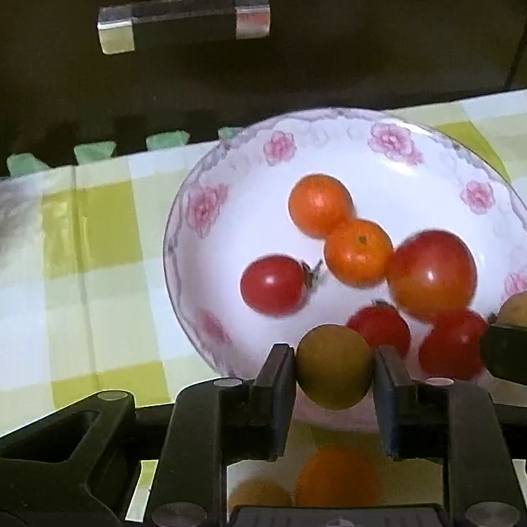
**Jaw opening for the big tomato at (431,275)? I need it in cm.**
about 4.0 cm

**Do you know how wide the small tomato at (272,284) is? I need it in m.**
about 0.031 m

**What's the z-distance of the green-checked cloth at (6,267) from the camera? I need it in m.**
about 0.239 m

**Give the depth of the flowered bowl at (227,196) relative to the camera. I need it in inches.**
about 10.4 in

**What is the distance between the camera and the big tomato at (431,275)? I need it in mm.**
about 225 mm

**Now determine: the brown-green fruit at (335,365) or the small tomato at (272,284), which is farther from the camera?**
the small tomato

